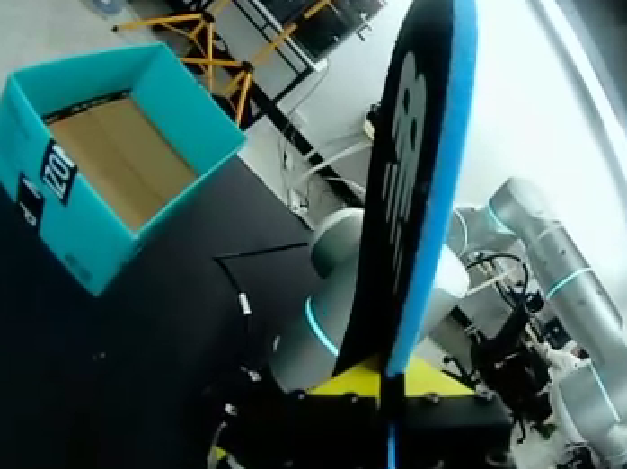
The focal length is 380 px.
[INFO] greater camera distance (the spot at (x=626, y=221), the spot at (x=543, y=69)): The spot at (x=626, y=221)
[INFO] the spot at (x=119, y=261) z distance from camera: 0.42 m
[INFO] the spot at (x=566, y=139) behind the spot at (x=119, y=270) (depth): 2.49 m
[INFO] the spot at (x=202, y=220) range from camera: 0.75 m
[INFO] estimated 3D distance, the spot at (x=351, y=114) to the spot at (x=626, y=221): 3.37 m
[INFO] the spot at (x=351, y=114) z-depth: 3.23 m
